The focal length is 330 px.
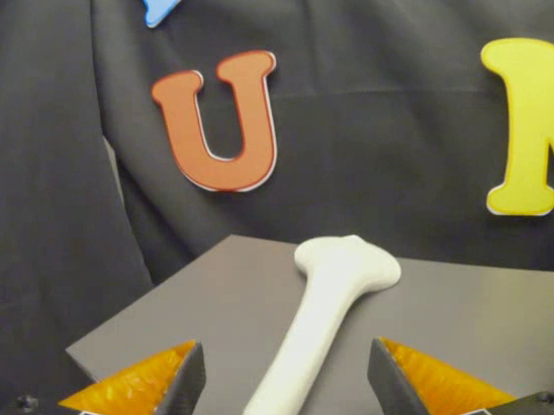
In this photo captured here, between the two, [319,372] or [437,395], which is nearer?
[437,395]

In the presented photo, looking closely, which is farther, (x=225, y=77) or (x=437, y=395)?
(x=225, y=77)

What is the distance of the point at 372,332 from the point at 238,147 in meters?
0.457

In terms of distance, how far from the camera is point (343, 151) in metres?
0.501

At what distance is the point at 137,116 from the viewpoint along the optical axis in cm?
62.2

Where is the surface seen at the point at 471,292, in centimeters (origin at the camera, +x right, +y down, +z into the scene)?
(16.4, 8.2, 23.1)

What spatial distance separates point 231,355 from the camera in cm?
20.7

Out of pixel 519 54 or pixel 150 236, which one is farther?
pixel 150 236

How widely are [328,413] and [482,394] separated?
108 mm

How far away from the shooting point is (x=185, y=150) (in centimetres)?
62.9

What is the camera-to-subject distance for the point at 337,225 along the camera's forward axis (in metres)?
0.557

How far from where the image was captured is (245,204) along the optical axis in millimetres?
626

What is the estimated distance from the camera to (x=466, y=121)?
395 mm

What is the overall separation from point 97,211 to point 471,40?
79.3 centimetres

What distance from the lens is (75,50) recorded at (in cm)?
54.9

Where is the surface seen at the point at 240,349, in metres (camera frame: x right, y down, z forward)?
(-0.028, 0.117, 0.213)

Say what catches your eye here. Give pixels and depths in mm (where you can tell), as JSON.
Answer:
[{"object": "flat grey counter", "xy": [503, 326], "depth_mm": 185}, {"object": "garment steamer", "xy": [315, 326]}]

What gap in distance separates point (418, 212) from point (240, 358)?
0.391 meters
